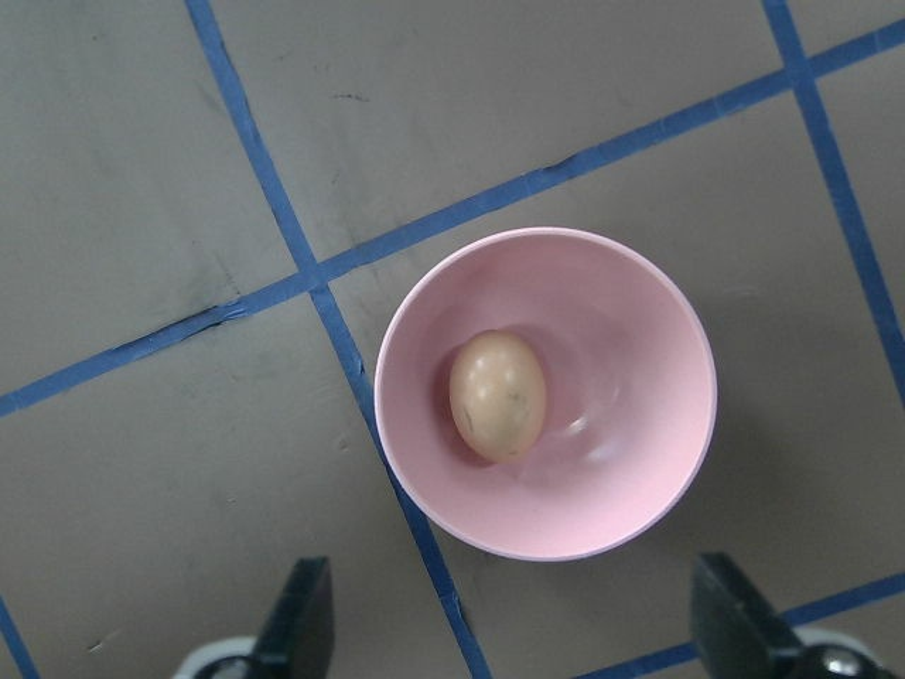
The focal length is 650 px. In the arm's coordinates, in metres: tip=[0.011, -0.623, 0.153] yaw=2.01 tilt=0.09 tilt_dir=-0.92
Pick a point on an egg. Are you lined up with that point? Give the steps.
Egg: pixel (498, 388)
Going straight down, the gripper lands at: (509, 441)
Error right in the picture ≈ -0.005 m
Error up in the picture ≈ 0.024 m
Picture right, in the arm's axes = (cos(yaw), sin(yaw)) = (cos(2.01), sin(2.01)) = (-0.425, 0.905)
Picture up, in the arm's axes = (-sin(yaw), cos(yaw)) = (-0.905, -0.425)
Move = error right · picture right + error up · picture up = -0.005 · (-0.425, 0.905) + 0.024 · (-0.905, -0.425) = (-0.020, -0.015) m
Target = tip + move = (0.011, -0.623) + (-0.020, -0.015) = (-0.009, -0.638) m
Distance to move = √((-0.020)² + (-0.015)²) = 0.025 m
Lined up (within 0.02 m)? 0.025 ≥ 0.02, so no
